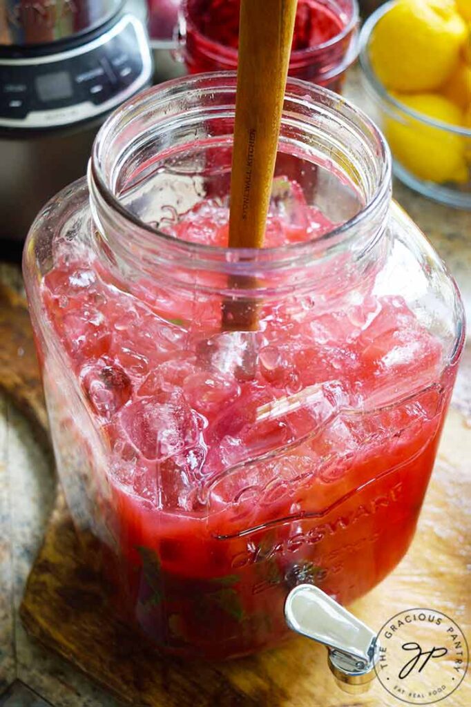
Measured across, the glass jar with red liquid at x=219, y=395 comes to 17 centimetres.
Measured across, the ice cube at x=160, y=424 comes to 3 centimetres.
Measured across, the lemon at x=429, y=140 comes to 6 centimetres.
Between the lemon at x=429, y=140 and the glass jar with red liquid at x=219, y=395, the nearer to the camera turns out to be the glass jar with red liquid.
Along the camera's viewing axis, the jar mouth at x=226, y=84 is 61 centimetres out.
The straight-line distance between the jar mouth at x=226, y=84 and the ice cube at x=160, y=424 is 15 centimetres.
